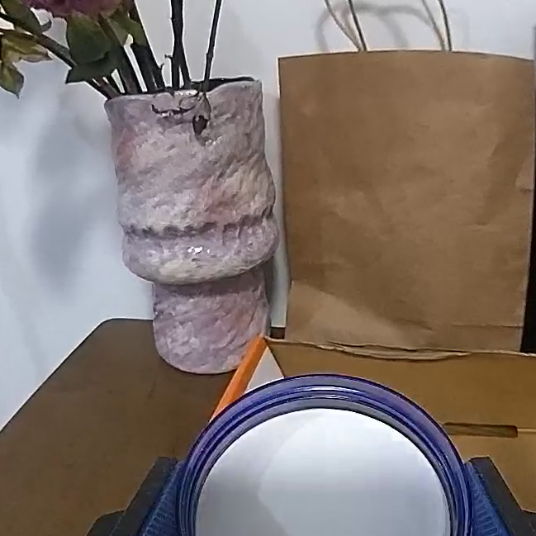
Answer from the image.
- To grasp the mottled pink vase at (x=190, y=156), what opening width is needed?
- 4.7 inches, roughly.
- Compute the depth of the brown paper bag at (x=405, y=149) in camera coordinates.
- The brown paper bag at (x=405, y=149) sits about 14.1 inches away.
